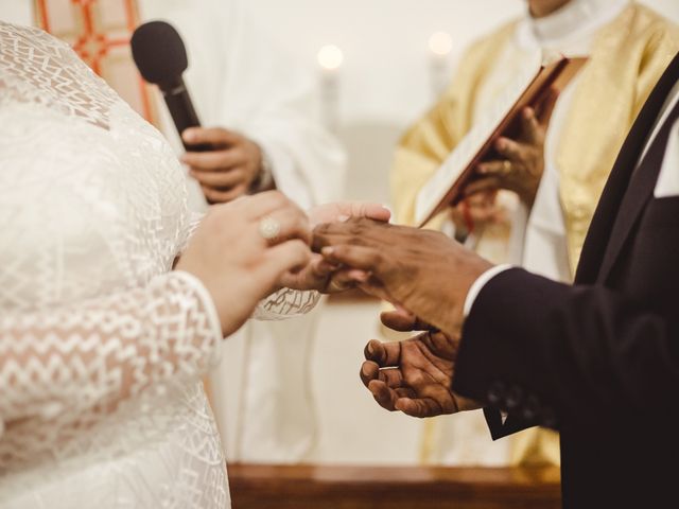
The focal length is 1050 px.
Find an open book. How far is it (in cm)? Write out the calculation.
Location: (489, 132)
Edges: (415, 218), (563, 57)
Apparent span = √((563 - 415)² + (218 - 57)²) = 219 px
Physical span ≈ 29.2 cm
Depth = focal length · physical span / apparent span = 1050 · 29.2 / 219 = 140.0 cm
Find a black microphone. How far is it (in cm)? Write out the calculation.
Location: (167, 72)
Edges: (146, 23), (198, 151)
Apparent span = √((198 - 146)² + (151 - 23)²) = 138 px
Physical span ≈ 16.6 cm
Depth = focal length · physical span / apparent span = 1050 · 16.6 / 138 = 126.3 cm
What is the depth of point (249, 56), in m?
1.907
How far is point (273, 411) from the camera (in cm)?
195.8
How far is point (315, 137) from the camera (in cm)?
192.7
